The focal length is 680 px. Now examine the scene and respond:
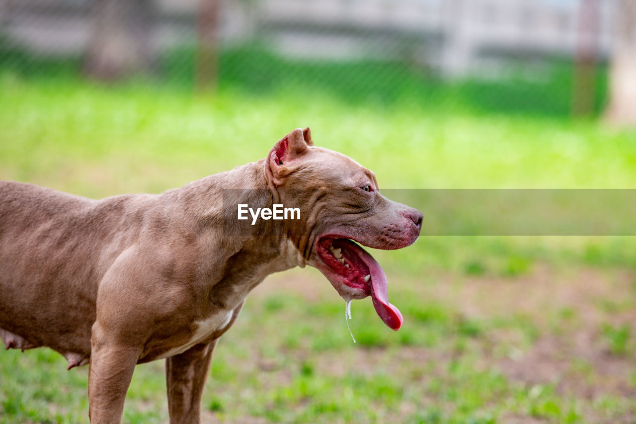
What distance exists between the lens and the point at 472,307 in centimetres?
596

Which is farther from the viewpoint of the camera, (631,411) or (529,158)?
(529,158)

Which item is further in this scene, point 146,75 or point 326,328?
point 146,75

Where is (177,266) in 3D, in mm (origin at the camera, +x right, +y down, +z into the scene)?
(-556, 214, 2686)

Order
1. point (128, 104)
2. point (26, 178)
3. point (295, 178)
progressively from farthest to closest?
point (128, 104) → point (26, 178) → point (295, 178)

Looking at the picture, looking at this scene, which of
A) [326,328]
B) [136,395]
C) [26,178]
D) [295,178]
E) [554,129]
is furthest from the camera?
[554,129]

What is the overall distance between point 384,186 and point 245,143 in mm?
1973

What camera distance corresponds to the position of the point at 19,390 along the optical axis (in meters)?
3.88

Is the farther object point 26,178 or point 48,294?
point 26,178

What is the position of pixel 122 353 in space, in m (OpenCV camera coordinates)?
(-0.76, 0.55, 2.64)

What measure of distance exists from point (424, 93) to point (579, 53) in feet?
11.8

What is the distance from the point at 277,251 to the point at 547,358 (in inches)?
127

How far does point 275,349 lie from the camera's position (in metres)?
5.02

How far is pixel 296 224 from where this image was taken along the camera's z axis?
2764 millimetres

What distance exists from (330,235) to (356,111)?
29.9 ft

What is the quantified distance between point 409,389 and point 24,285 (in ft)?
8.74

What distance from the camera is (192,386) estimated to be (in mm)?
3219

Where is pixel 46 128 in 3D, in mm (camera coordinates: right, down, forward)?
(-3447, -1055, 8656)

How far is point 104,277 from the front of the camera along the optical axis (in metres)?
2.72

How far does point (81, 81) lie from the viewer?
11.8 metres

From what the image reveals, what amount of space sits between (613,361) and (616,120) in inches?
380

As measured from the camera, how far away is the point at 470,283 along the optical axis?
6.44 meters

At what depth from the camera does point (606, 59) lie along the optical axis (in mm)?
17594
